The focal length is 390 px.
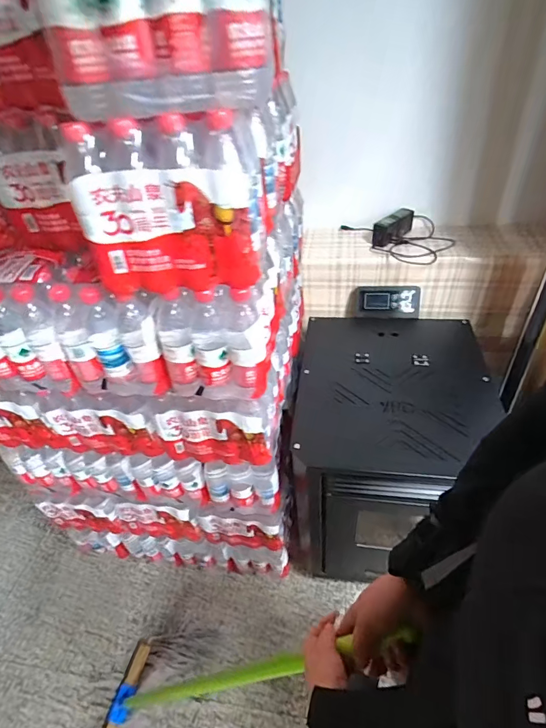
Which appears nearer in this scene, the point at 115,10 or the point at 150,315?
the point at 115,10

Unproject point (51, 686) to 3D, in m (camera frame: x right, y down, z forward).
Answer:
(-0.680, 0.989, 1.183)

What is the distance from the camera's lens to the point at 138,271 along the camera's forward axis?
57.4cm

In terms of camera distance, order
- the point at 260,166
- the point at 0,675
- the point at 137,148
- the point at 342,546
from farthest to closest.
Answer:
the point at 0,675, the point at 342,546, the point at 260,166, the point at 137,148

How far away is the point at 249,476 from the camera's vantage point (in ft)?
3.212

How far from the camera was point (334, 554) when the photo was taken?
3.792ft

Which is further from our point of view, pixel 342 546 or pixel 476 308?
pixel 476 308

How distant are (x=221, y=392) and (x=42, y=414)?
446 millimetres

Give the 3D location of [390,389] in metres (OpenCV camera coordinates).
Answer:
(0.310, 0.068, 1.014)

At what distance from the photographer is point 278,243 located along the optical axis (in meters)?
0.852

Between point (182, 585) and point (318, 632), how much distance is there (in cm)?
103.3

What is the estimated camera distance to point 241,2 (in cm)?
40.4

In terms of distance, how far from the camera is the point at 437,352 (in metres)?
1.283

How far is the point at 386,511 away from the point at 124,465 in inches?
26.69

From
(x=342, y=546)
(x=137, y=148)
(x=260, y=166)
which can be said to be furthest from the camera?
(x=342, y=546)

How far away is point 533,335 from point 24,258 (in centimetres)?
125.1

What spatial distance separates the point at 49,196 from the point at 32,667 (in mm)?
1417

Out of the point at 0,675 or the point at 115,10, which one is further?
the point at 0,675

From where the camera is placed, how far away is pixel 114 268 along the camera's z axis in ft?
1.879

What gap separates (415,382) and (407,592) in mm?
710

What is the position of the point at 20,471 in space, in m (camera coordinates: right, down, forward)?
(-0.720, 0.305, 1.101)

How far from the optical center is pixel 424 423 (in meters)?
0.911

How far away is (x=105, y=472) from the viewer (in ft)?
3.426
